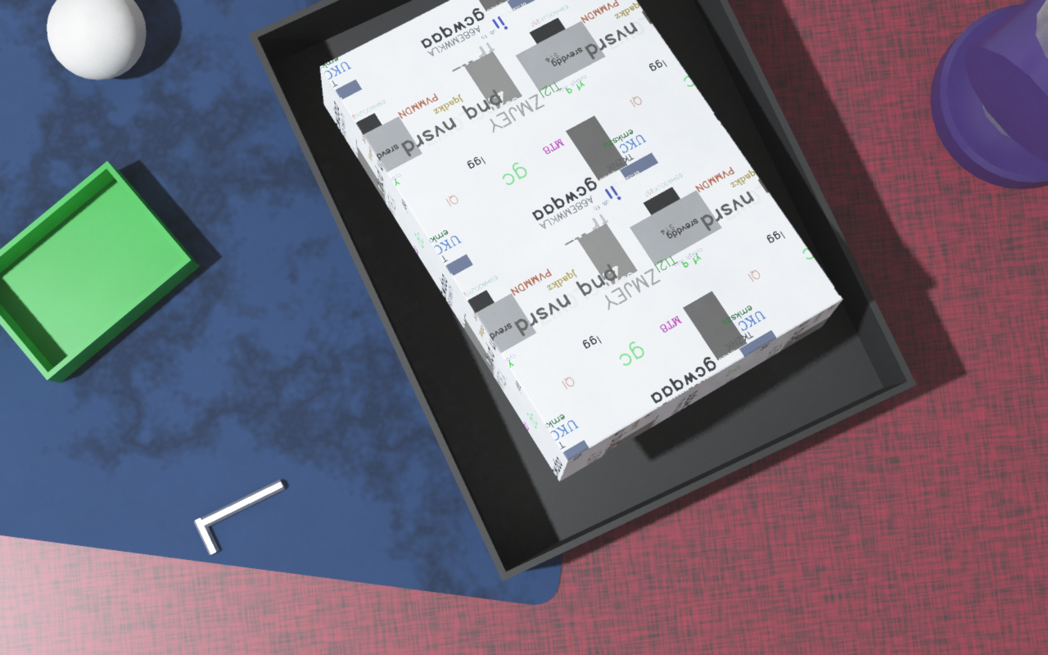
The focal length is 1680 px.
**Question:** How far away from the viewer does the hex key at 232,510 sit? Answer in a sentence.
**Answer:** From the viewpoint of this photo, the hex key at 232,510 is 1162 mm away.

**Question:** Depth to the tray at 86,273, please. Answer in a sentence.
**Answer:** Seen from the camera, the tray at 86,273 lies at a depth of 1181 mm.

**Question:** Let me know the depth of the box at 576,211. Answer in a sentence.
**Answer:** The distance from the camera to the box at 576,211 comes out to 1057 mm.

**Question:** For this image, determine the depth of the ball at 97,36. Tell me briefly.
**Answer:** The depth of the ball at 97,36 is 1135 mm.

